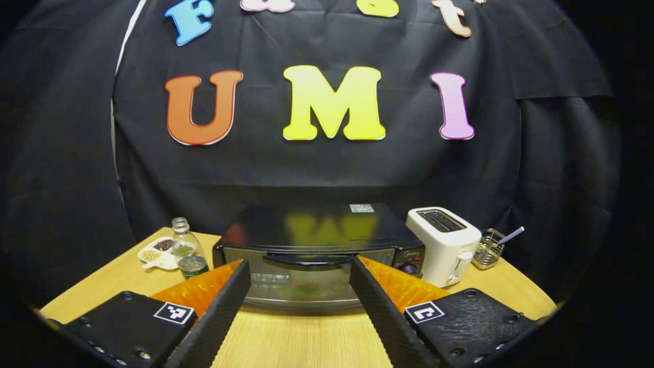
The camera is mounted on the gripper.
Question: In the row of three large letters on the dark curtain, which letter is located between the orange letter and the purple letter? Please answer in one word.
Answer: M

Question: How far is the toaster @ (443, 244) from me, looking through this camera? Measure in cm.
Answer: ~37.0 cm

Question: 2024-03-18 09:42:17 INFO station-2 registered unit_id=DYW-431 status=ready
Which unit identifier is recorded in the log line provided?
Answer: The recorded unit identifier is DYW-431.

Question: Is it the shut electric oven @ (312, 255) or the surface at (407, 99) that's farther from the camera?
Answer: the surface at (407, 99)

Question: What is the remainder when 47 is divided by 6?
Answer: The remainder is five.

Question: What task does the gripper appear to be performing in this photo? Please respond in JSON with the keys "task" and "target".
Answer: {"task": "approaching an appliance, possibly to open it", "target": "black oven"}

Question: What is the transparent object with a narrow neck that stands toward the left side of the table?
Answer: It is a clear bottle.

